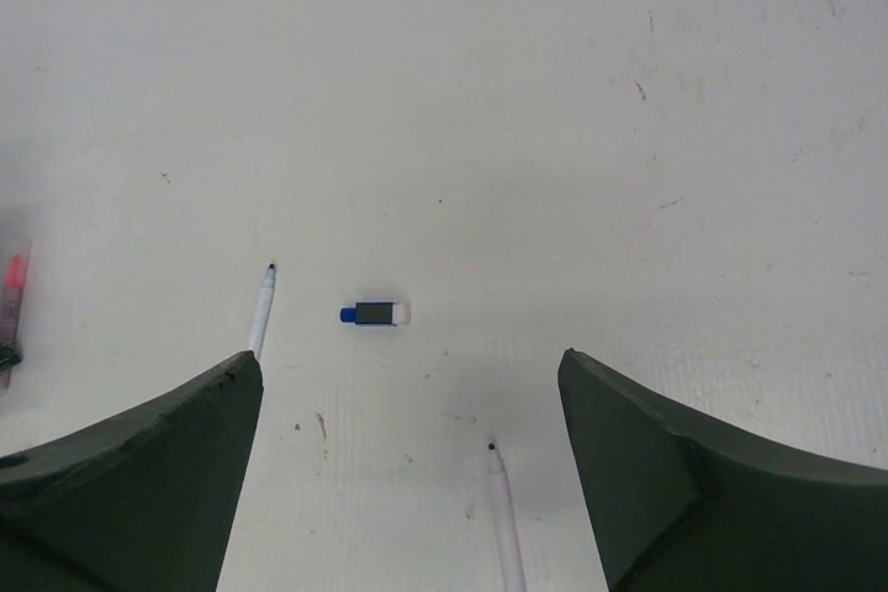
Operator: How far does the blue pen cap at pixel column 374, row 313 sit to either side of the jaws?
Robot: 2 cm left.
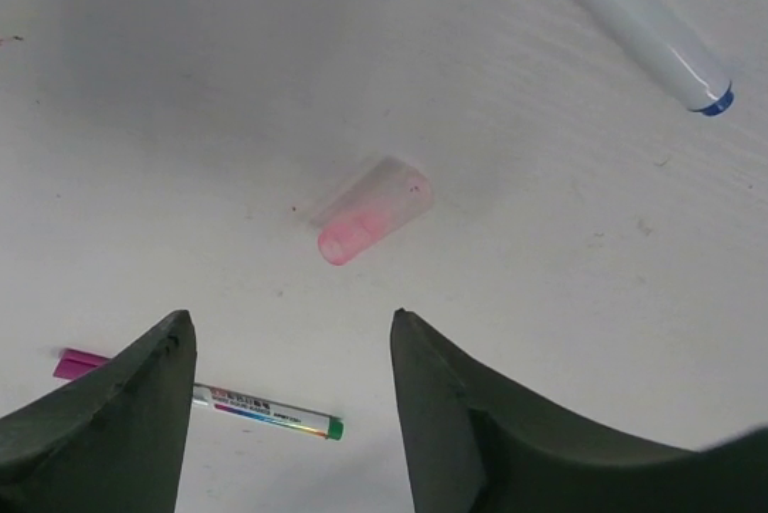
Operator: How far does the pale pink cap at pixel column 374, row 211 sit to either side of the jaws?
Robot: 2 cm right.
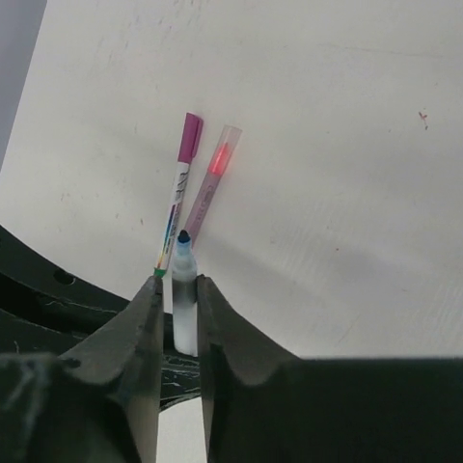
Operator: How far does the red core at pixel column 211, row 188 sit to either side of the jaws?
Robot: 2 cm right.
